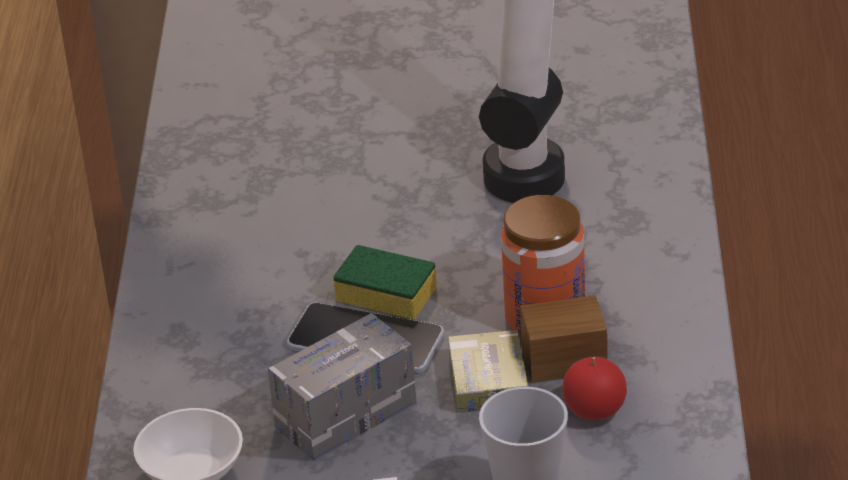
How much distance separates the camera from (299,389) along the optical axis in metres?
2.432

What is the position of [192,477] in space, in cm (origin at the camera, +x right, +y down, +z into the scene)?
(-22.4, 22.9, 245.2)

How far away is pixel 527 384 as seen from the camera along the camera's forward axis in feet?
8.196

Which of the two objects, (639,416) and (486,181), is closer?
(639,416)

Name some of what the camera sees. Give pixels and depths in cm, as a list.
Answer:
- sponge (385, 281): 262.7 cm
- box (485, 366): 252.3 cm

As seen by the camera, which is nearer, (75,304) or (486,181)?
(486,181)

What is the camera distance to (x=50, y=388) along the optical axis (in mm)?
3384

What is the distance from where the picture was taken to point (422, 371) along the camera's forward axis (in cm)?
255.9

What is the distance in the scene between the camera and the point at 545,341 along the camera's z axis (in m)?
2.507

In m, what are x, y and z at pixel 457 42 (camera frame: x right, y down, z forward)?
(0.040, -0.236, 3.036)

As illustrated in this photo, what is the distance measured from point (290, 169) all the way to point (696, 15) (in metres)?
2.006

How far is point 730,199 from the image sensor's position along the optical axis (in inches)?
167.85

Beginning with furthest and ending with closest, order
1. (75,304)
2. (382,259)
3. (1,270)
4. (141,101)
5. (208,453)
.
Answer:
(141,101)
(75,304)
(1,270)
(382,259)
(208,453)

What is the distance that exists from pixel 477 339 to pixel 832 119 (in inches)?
79.09

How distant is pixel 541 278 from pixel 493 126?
0.257 m

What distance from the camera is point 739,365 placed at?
3.927m

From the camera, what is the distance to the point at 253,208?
279.7cm

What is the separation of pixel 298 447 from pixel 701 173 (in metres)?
0.601
